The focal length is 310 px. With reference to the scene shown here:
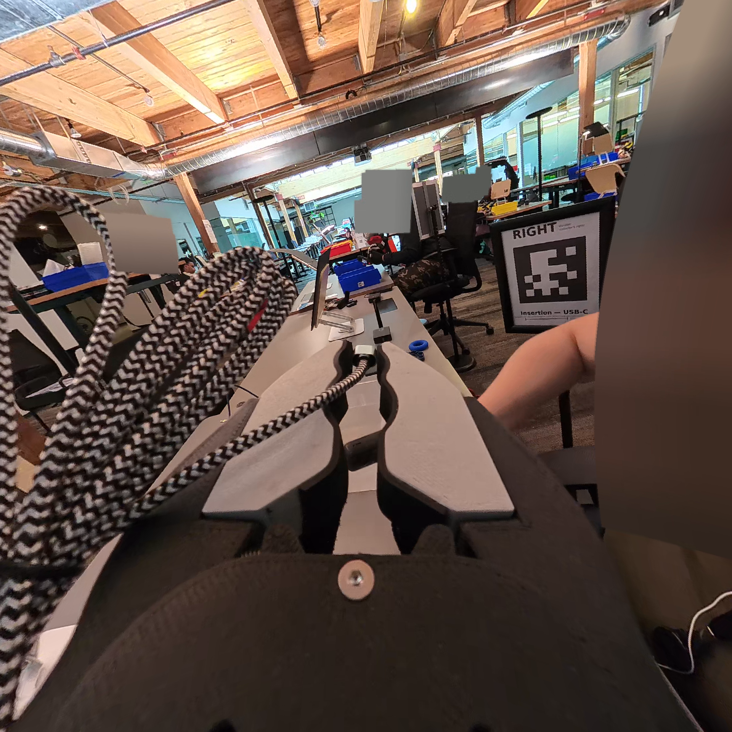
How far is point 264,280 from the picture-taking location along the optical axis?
0.269ft

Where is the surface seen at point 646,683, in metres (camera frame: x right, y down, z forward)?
(0.039, 0.044, 0.043)

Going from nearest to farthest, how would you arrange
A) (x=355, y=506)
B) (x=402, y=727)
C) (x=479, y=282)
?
(x=402, y=727) → (x=355, y=506) → (x=479, y=282)

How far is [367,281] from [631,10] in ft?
20.405

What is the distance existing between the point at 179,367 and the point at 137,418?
0.013 meters

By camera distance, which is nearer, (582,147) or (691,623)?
(691,623)

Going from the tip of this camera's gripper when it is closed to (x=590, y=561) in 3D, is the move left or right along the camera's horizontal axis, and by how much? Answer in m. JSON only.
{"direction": "right", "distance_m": 0.041}

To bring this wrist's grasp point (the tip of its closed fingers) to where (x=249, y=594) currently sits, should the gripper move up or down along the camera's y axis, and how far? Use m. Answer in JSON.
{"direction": "down", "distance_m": 0.045}

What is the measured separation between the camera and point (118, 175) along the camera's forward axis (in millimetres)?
4544

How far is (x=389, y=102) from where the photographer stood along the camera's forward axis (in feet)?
16.377

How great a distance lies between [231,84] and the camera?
4.718 metres

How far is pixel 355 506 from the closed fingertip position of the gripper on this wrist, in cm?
43.0

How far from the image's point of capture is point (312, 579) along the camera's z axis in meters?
0.050

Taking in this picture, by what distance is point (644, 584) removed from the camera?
333mm

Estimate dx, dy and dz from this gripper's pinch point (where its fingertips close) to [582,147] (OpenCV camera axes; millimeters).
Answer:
(3315, -3334, 4561)

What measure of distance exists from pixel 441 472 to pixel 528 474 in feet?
0.066

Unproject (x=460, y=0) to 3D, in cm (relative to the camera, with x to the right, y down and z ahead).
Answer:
(119.2, -459.7, 386.3)

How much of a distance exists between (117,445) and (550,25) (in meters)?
7.335

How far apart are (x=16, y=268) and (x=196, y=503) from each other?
6344 millimetres

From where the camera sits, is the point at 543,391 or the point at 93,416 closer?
the point at 93,416

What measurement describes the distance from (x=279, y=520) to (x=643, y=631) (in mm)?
477

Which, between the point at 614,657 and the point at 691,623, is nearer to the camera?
the point at 614,657

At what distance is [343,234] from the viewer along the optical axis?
470.5cm

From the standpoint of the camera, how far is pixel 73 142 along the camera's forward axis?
3.773 metres

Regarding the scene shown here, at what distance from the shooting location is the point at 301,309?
6.757ft

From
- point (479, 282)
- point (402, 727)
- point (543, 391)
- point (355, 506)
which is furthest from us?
point (479, 282)

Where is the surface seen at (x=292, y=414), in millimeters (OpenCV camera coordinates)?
(-20, 14, 86)
